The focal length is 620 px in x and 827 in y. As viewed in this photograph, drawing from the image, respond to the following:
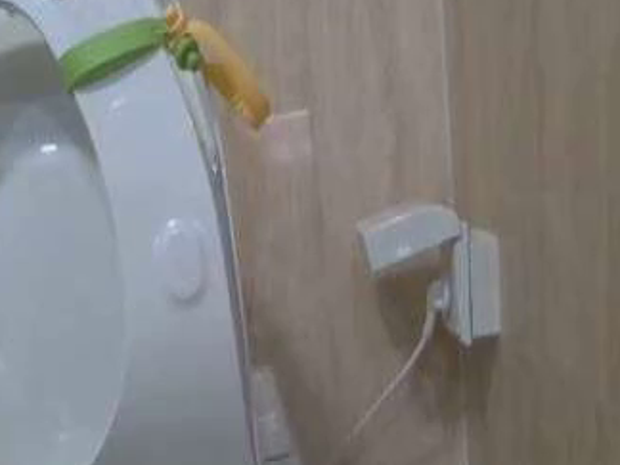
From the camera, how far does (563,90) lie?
0.578 metres

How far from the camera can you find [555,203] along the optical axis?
1.961 ft

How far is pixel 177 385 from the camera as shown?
0.444 m

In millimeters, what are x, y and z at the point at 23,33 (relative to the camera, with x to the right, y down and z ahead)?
(-250, -129, 538)

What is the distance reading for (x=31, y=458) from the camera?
521 mm

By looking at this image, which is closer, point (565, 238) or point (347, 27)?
point (565, 238)

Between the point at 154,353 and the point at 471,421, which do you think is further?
the point at 471,421

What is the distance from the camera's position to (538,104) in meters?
0.625

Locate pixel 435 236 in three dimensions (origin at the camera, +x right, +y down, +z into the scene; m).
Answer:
(0.140, 0.004, 0.707)

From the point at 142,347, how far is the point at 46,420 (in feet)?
0.512

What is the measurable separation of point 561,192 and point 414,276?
0.273 m

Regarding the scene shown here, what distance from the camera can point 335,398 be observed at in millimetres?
830

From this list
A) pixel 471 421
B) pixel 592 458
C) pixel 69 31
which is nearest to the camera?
pixel 69 31

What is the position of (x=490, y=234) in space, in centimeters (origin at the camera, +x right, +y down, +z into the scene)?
(20.9, 0.3, 73.1)

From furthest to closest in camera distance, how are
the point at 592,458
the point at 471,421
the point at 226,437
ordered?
1. the point at 471,421
2. the point at 592,458
3. the point at 226,437

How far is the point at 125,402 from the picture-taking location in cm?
44.9

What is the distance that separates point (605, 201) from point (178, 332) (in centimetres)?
35.7

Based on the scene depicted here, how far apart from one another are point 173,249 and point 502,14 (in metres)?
0.437

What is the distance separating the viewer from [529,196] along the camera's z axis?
0.651 metres

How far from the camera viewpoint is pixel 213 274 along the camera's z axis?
1.482 feet

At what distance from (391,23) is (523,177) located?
0.921ft

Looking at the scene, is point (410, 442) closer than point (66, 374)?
No

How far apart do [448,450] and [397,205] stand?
0.856ft
